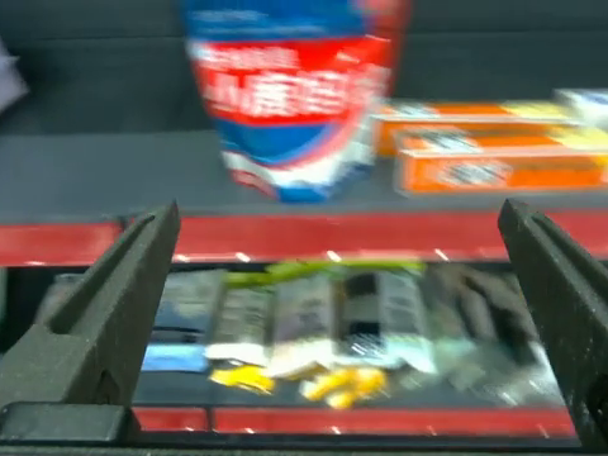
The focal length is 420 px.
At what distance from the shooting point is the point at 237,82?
0.985ft

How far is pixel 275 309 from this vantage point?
0.730 metres

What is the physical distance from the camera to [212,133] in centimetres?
46.0

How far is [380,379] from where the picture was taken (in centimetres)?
62.1

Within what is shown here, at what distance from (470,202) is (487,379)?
43.2cm

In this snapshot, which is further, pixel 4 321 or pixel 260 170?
pixel 4 321

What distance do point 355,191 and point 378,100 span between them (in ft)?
0.260

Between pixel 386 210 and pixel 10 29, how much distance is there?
0.547 metres

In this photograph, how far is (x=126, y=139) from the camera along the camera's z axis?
45.6 cm

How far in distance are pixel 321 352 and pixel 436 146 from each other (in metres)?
0.396

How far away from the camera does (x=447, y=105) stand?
1.296 ft

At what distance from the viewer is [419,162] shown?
13.28 inches

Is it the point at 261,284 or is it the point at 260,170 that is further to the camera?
the point at 261,284

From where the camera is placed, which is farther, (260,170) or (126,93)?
(126,93)

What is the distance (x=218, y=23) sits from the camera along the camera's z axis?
277mm

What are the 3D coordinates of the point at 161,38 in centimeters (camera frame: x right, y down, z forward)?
(-18.6, -24.8, 54.7)

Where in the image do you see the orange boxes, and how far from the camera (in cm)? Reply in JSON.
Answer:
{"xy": [509, 160], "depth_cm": 33.9}

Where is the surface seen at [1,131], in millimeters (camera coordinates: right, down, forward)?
(-346, -111, 479)
